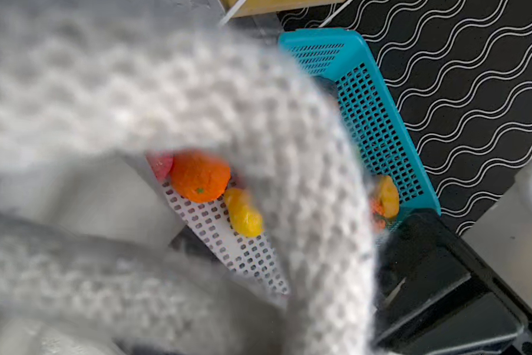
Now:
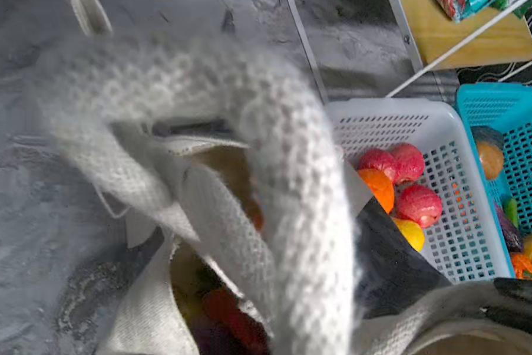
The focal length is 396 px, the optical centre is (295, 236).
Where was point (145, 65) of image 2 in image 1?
moved
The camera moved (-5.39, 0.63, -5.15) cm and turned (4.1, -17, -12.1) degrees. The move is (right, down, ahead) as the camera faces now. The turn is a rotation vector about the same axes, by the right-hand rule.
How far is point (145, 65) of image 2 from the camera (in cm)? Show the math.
In image 1: it moved, so can't triangulate
Estimated depth ≈ 5.9 cm
